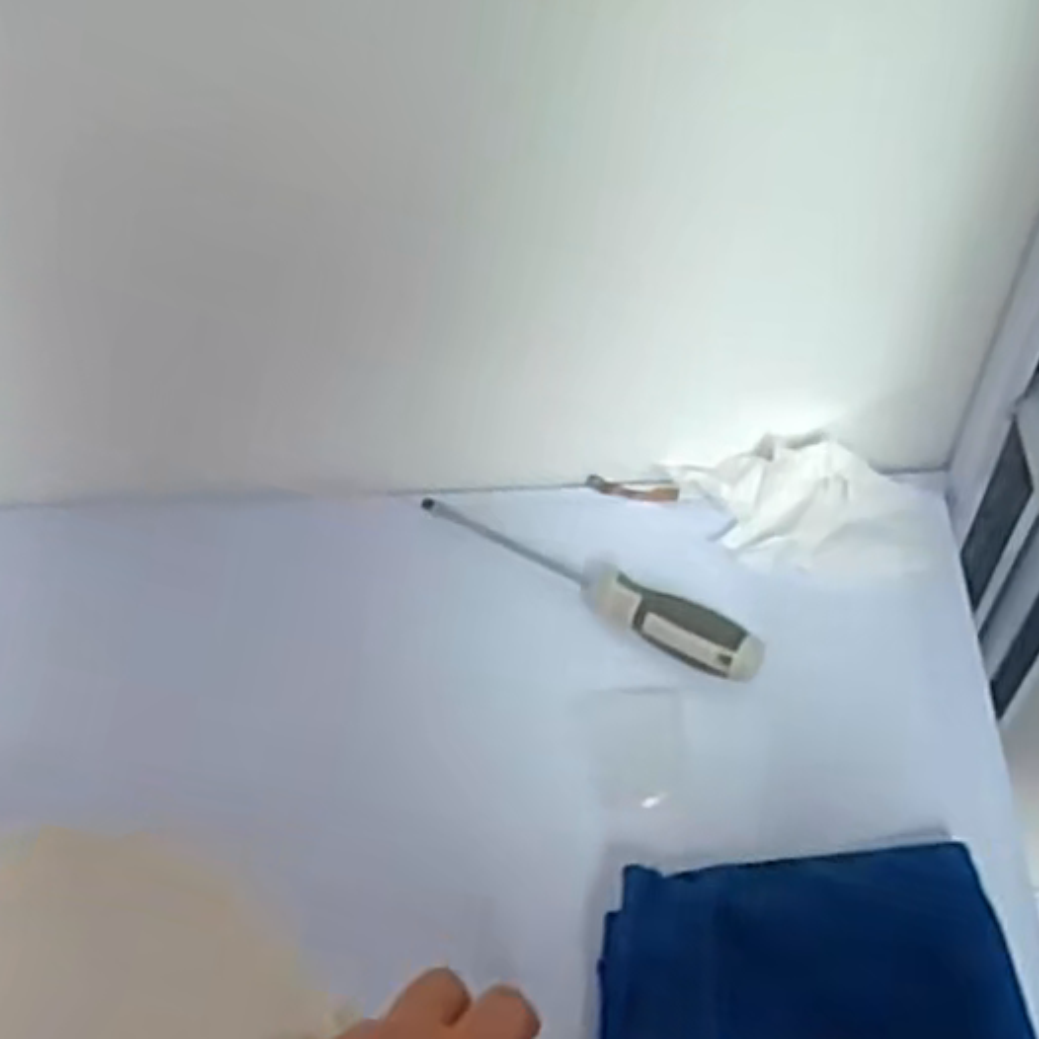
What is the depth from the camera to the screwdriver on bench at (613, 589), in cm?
64.9
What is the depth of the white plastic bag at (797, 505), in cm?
67.4
